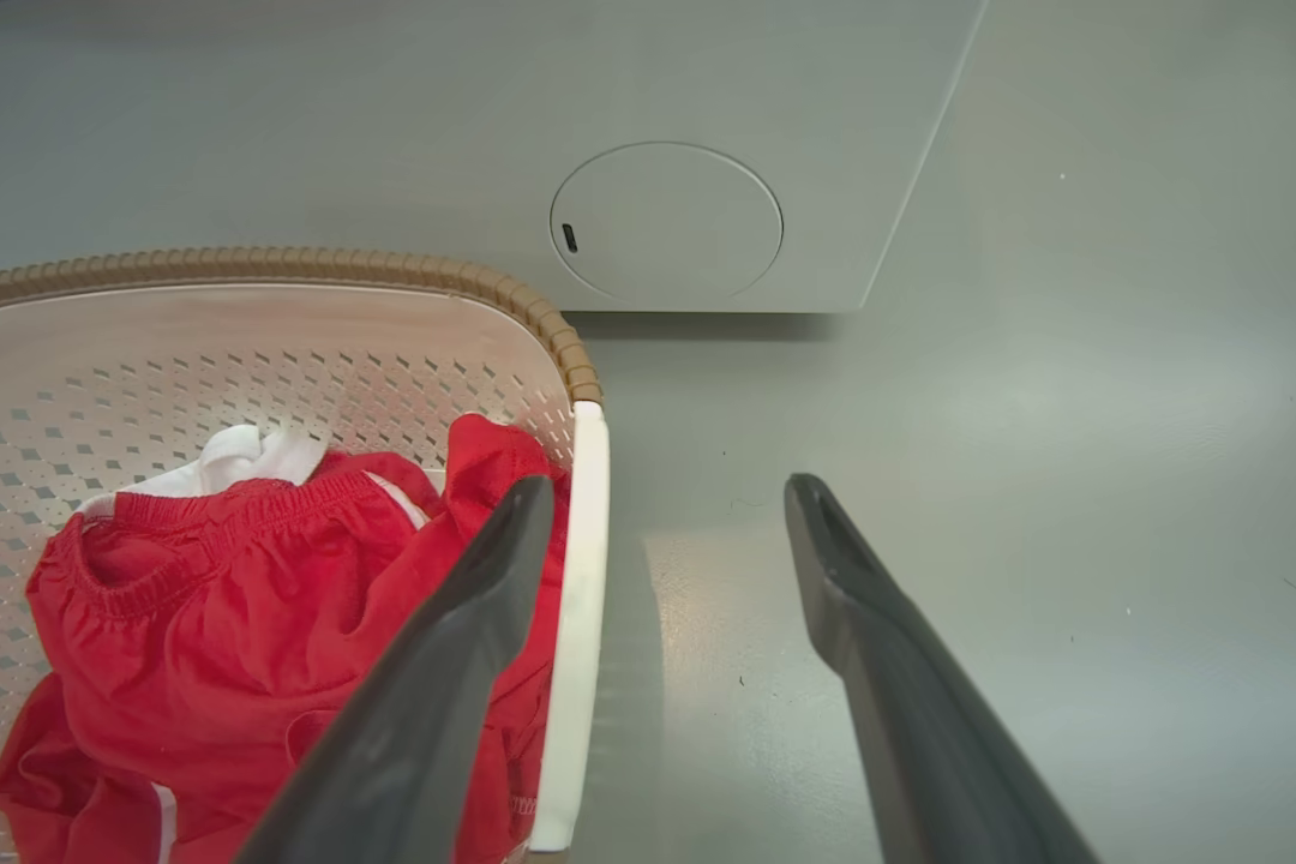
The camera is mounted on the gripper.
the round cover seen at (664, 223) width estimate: 10.3 cm.
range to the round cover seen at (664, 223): 26.3 cm.
